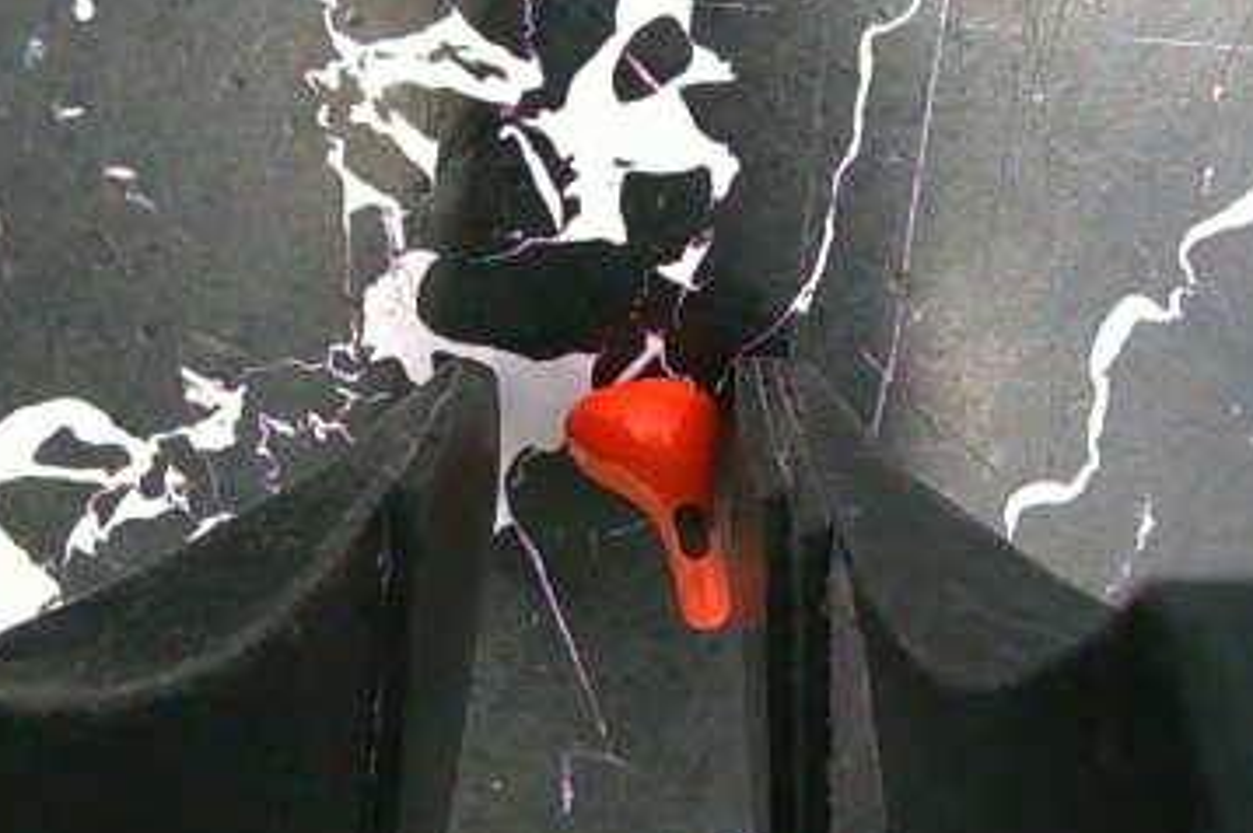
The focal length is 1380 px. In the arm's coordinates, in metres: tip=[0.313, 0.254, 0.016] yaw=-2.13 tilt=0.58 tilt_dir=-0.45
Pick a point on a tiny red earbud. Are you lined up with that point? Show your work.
Tiny red earbud: at (659, 467)
Spot straight below the gripper: (613, 381)
Error right in the image ≈ 0.005 m
Error up in the image ≈ -0.008 m
Image right, in the arm's axes = (cos(yaw), sin(yaw)) = (cos(-2.13), sin(-2.13)) = (-0.531, -0.848)
Image up, in the arm's axes = (-sin(yaw), cos(yaw)) = (0.848, -0.531)
Move = error right · image right + error up · image up = 0.005 · (-0.531, -0.848) + (-0.008) · (0.848, -0.531) = (-0.009, 0.000) m
New position = tip + move = (0.313, 0.254) + (-0.009, 0.000) = (0.304, 0.254) m
Distance to move = √((-0.009)² + 0.000²) = 0.009 m
Lined up (within 0.02 m)? 0.009 < 0.02, so yes
